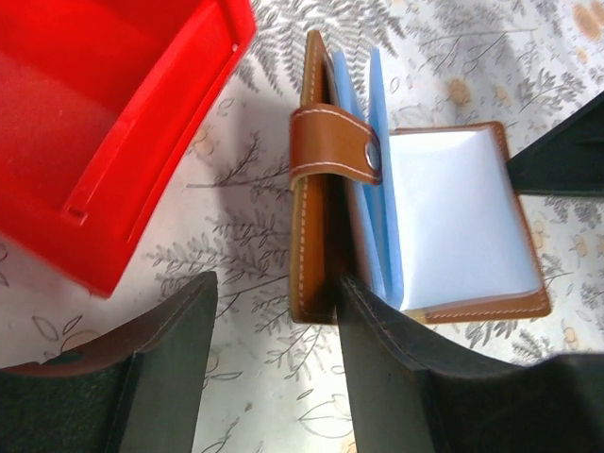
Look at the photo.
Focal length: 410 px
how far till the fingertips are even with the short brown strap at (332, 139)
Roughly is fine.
Close to 2 centimeters.
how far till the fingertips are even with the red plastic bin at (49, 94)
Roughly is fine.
Close to 5 centimeters.
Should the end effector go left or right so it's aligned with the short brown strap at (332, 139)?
The answer is right.
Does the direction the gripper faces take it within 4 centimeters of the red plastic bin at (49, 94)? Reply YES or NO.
NO
